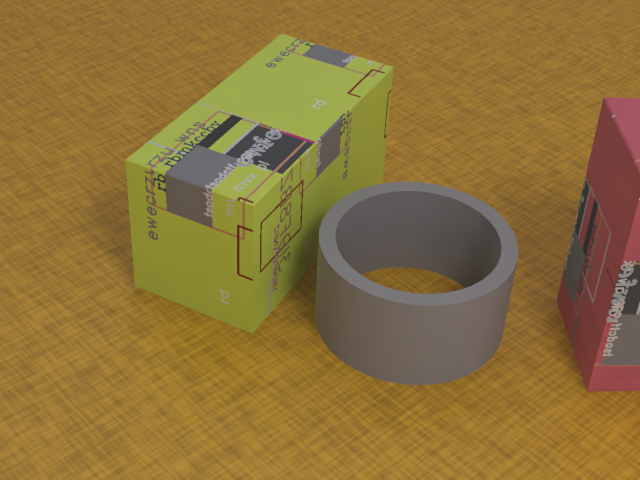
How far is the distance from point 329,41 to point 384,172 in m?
0.156

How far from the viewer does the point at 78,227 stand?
58.8 cm

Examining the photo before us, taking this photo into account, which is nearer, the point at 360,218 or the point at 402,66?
the point at 360,218

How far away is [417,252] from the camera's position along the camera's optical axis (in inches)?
22.33

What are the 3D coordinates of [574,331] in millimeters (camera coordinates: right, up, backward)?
(119, -43, -528)

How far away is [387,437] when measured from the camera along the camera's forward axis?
1.585 feet

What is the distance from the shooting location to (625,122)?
46.9cm

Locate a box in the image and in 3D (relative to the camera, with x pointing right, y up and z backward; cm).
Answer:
(255,178), at (-2.9, 2.7, -49.8)

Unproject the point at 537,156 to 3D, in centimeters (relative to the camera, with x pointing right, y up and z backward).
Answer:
(12.8, 4.9, -66.0)

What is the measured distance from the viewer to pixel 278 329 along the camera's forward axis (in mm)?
533

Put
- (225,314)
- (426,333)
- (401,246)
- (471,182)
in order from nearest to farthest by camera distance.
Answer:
(426,333) → (225,314) → (401,246) → (471,182)

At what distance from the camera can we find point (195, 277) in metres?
0.527

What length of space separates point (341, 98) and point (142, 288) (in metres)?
0.135

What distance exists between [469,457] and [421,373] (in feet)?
0.151

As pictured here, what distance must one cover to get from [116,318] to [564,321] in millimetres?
215

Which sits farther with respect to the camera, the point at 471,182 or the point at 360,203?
the point at 471,182

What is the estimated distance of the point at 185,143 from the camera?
517mm

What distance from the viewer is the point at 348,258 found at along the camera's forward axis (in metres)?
0.552
